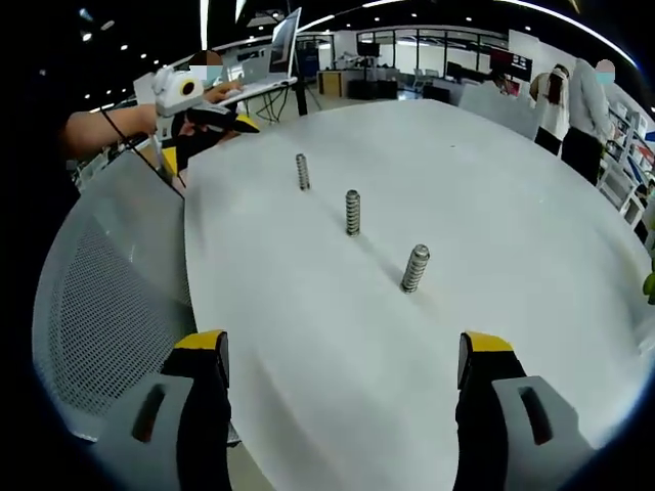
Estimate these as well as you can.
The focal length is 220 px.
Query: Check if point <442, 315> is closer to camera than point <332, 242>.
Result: Yes.
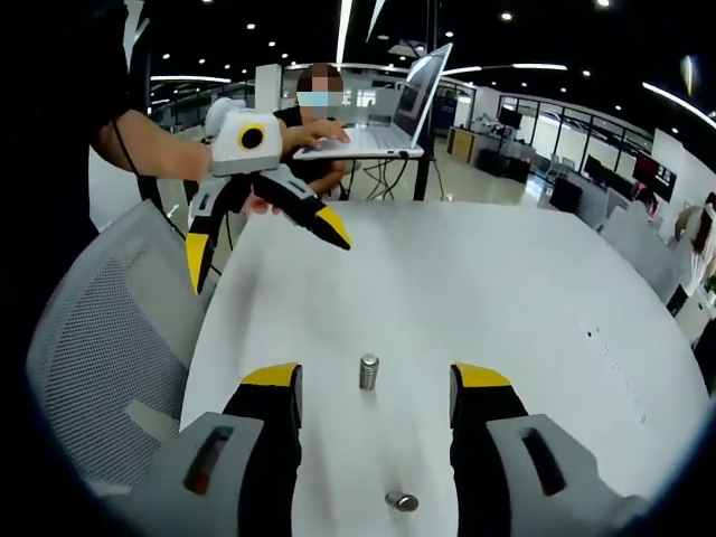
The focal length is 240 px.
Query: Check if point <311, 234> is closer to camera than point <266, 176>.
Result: No.
